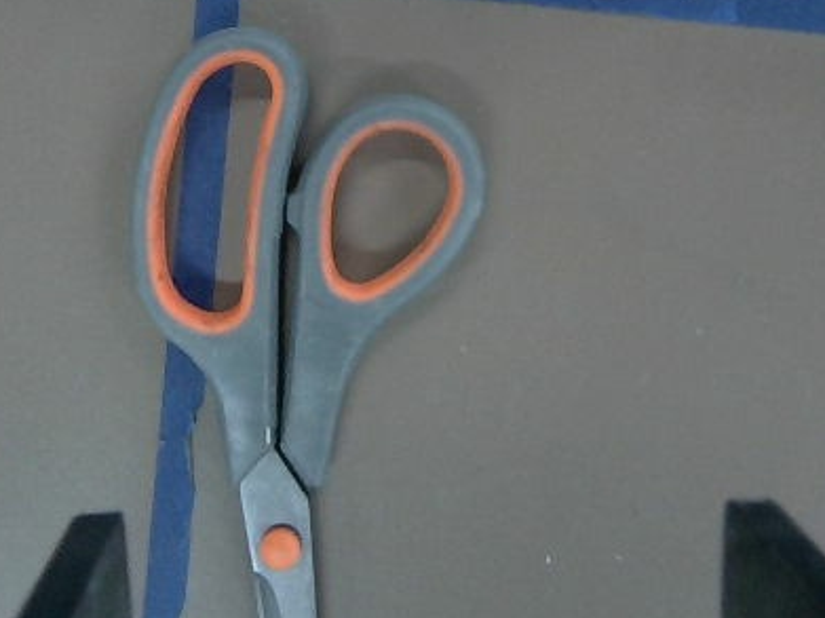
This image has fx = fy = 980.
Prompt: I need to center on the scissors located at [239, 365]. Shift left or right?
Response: left

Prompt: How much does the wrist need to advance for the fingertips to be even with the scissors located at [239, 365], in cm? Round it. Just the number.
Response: 6

